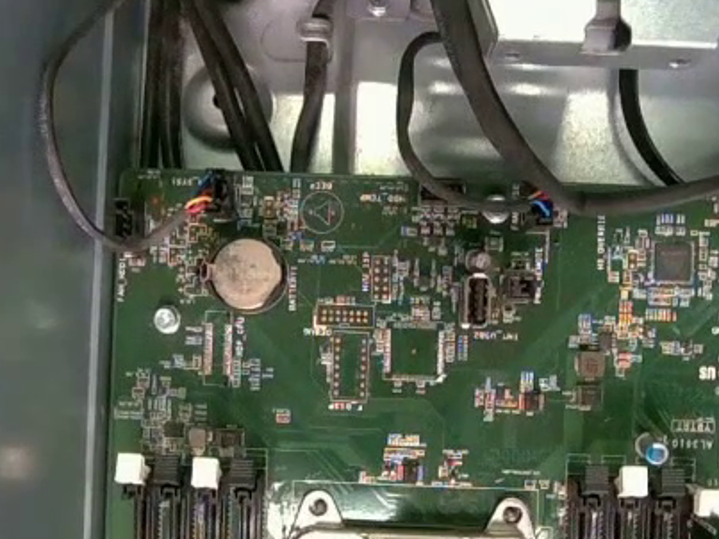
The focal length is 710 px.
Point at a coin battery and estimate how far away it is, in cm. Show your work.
Position in the image: (245, 273)
Edge pixels: (221, 248), (272, 299)
Apparent size = √((272 - 221)² + (299 - 248)²) = 72 px
Actual size ≈ 2.1 cm
Depth = focal length × actual size / apparent size = 710 × 2.1 / 72 = 20.7 cm
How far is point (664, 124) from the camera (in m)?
0.217
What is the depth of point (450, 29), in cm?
13.4
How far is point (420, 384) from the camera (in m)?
0.205
